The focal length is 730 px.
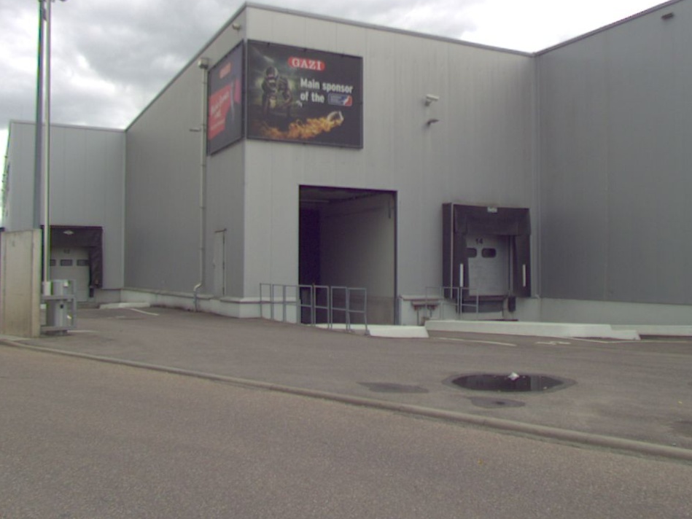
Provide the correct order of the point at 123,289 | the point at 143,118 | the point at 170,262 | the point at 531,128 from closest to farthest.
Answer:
the point at 531,128 → the point at 170,262 → the point at 143,118 → the point at 123,289

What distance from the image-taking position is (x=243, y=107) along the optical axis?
22192mm

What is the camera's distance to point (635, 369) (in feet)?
34.2

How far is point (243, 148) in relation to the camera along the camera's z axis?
22.2 meters

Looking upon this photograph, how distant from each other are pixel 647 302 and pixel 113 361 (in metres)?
17.1

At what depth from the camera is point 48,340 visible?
14.4m

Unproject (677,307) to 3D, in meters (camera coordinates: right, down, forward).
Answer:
(9.89, 1.40, 21.63)

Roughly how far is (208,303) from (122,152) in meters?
20.7

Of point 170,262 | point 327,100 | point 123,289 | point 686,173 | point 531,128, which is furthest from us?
point 123,289

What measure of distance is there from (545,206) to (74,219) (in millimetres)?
26709

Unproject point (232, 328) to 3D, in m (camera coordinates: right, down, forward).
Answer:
(-2.93, 1.72, 18.92)

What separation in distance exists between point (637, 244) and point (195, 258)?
1553cm

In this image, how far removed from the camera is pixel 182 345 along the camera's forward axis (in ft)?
44.2

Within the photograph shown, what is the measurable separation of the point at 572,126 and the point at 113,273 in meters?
27.4

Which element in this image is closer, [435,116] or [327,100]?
[327,100]

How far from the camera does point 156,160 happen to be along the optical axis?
3412 cm

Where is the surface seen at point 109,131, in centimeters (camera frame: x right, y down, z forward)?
(-1363, -716, 4190)

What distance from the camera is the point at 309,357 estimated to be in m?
11.6

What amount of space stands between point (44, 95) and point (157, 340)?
5.40 m

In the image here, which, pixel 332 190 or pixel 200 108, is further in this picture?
pixel 200 108

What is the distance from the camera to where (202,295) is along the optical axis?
26.2m

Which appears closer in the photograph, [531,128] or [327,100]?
[327,100]

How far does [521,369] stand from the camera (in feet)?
33.8
